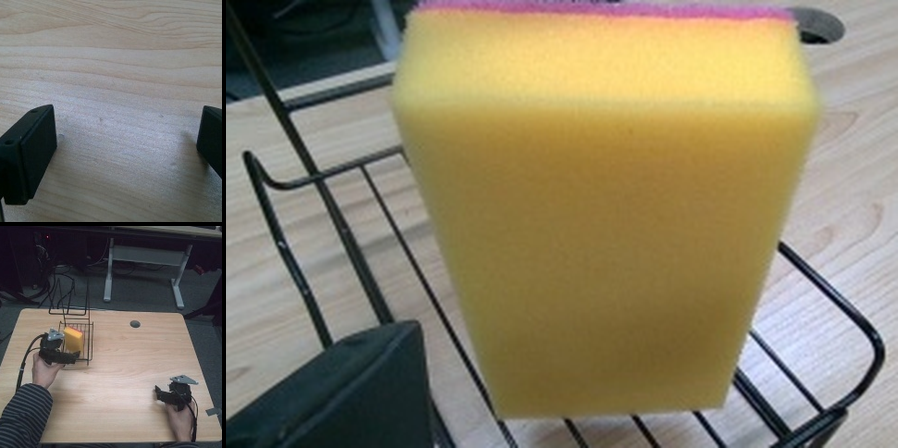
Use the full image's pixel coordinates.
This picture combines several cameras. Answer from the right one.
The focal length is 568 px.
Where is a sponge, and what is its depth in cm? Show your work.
Location: (605, 204)
Edge pixels: (427, 205), (784, 220)
Size in the image = sqrt((784 - 427)^2 + (220 - 205)^2) = 357 px
Actual size ≈ 6.6 cm
Depth = focal length * actual size / size in the image = 568 * 6.6 / 357 = 10.5 cm
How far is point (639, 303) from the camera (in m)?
0.127
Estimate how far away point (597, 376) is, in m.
0.151
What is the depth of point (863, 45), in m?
0.372
